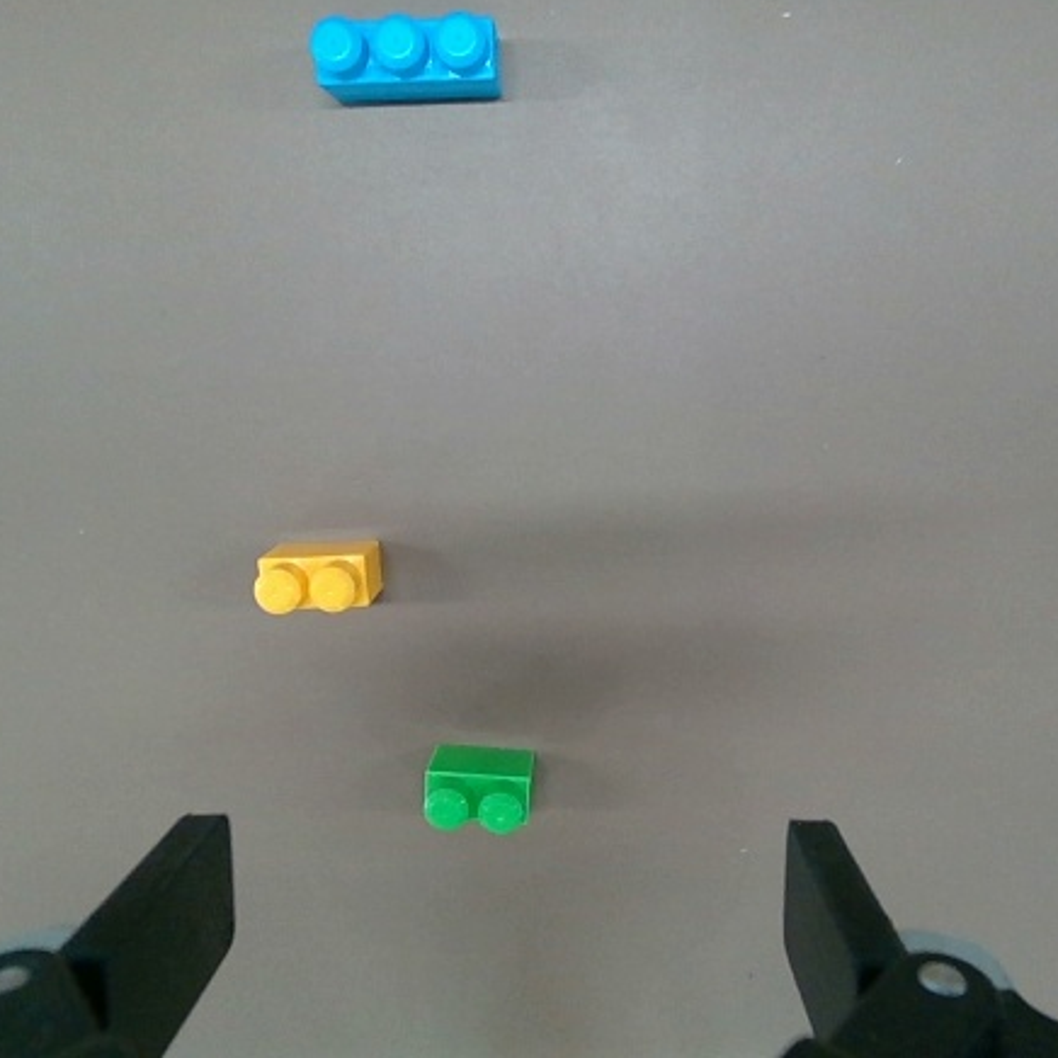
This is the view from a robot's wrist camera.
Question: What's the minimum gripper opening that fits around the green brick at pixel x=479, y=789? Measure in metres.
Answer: ~0.064 metres

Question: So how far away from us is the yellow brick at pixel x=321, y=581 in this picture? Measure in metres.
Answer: ~0.524 metres

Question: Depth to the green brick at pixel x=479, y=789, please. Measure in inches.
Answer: ~22.1 inches

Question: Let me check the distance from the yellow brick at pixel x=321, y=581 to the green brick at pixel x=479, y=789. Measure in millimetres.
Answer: ~158 millimetres

